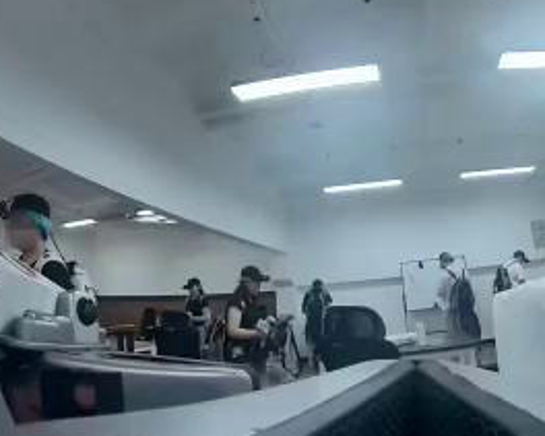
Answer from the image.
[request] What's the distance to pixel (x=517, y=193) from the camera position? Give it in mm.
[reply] 4656 mm
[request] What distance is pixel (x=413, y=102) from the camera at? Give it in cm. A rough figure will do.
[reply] 377 cm
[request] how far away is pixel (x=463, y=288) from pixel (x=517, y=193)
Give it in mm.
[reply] 2680 mm
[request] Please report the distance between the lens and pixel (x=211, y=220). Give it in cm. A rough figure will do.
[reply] 483 cm
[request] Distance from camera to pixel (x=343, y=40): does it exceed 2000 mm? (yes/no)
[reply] yes
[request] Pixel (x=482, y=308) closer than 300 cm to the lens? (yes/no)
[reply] no
